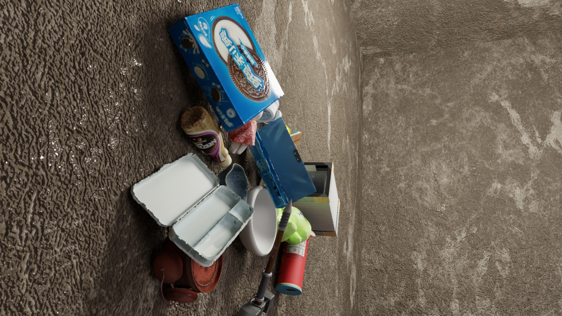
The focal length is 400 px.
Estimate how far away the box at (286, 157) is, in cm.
105.1
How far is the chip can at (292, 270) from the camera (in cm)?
127.6
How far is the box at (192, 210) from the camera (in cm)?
73.5
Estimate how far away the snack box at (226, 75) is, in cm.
86.9
